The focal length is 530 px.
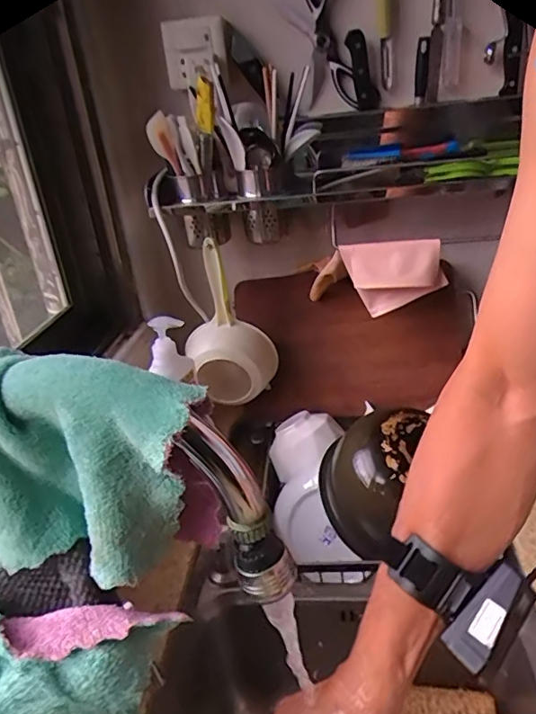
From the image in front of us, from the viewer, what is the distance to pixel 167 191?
736 mm

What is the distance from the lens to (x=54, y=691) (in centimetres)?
27.8

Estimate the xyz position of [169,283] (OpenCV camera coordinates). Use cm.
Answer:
(-17.1, -12.9, 91.5)

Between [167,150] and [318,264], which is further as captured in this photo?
[318,264]

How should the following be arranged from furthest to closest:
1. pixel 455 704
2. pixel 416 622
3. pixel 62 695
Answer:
pixel 455 704 → pixel 416 622 → pixel 62 695

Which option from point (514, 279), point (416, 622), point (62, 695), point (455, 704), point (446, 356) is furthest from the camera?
point (446, 356)

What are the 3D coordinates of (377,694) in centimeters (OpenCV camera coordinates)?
(7.4, 22.6, 36.5)

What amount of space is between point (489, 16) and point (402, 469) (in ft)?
1.985

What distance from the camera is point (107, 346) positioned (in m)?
0.759

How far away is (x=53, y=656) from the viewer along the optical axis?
0.943 feet

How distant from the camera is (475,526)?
1.234ft

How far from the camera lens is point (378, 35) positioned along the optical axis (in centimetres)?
69.7

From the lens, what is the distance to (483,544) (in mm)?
378

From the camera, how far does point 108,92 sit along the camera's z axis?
28.86 inches

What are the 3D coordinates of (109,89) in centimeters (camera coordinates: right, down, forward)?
(-22.5, -38.1, 73.3)

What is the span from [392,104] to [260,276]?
0.343 meters

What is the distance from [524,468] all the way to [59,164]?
696 millimetres

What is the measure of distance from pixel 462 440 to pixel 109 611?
255 mm

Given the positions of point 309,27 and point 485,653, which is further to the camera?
point 309,27

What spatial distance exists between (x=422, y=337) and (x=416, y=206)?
0.226 metres

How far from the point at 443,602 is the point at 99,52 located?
29.68 inches

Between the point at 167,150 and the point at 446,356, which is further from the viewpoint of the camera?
the point at 446,356

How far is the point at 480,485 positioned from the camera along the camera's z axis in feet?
1.235
